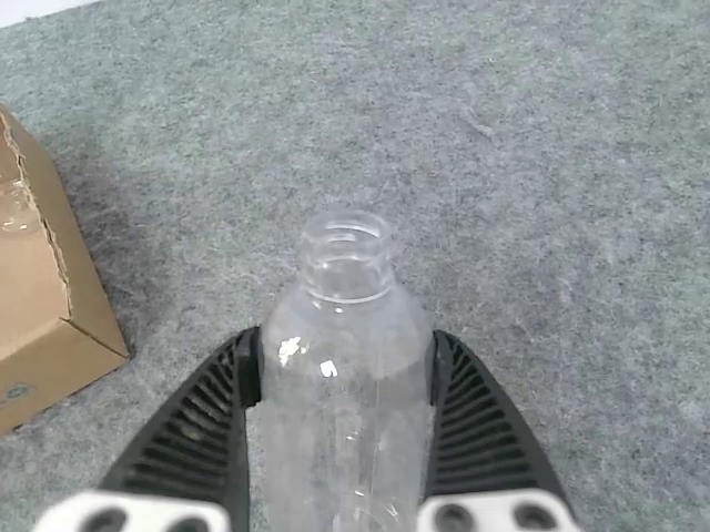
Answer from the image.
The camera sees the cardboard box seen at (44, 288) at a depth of 27.3 cm.
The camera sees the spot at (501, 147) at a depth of 29.2 cm.
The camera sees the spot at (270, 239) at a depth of 27.7 cm.
